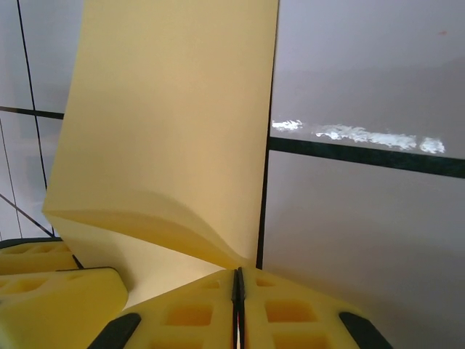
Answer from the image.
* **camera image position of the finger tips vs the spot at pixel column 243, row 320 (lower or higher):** Higher
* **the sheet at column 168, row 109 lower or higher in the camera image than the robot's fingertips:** Higher
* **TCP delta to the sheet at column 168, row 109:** Left 0.026 metres; up 0.047 metres; forward 0.040 metres
